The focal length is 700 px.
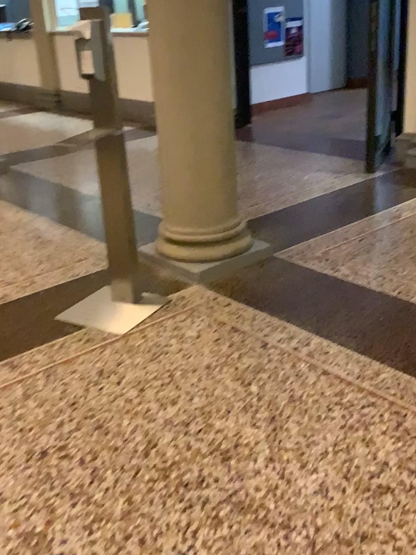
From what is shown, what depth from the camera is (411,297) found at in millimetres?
3211

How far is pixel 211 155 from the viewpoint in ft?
11.3

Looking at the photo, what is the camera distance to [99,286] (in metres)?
3.45

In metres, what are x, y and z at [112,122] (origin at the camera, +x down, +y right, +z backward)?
(-0.67, -0.41, -3.00)

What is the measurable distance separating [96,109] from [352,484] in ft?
6.04

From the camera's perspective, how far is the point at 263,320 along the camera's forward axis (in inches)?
123

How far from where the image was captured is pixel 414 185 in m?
4.70

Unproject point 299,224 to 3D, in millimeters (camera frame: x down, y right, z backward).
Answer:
(-316, 548, -4170)

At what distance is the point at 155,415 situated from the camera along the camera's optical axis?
2476 mm

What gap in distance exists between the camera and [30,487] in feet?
7.09

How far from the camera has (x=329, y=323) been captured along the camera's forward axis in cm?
305

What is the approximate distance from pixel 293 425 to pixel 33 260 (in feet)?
6.80

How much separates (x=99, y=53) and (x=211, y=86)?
64 centimetres

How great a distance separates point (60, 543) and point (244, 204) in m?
2.86

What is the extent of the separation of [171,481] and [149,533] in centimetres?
22

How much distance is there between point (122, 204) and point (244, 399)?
1.16 meters

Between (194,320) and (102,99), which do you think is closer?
(102,99)

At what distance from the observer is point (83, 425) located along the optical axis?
2.44 metres

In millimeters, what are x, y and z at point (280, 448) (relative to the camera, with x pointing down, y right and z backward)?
(541, 230, -2274)
